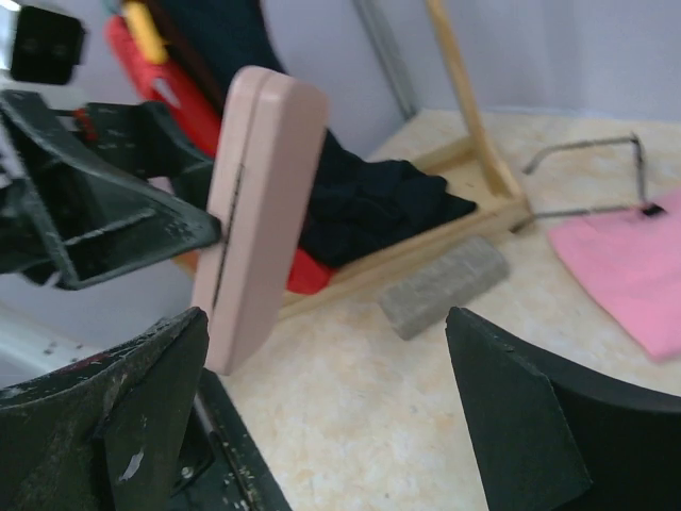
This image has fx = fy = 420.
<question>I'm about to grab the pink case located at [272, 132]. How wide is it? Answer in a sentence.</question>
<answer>To grasp the pink case located at [272, 132], the gripper must open about 46mm.</answer>
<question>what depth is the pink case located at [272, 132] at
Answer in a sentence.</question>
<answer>The distance from the camera to the pink case located at [272, 132] comes out to 182mm.</answer>
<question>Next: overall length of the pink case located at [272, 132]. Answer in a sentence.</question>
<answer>In the real world, the longest dimension of the pink case located at [272, 132] is about 154mm.</answer>
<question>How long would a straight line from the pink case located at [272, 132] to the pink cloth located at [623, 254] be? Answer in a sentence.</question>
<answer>The pink cloth located at [623, 254] lies at a distance from the pink case located at [272, 132] of about 426mm.</answer>
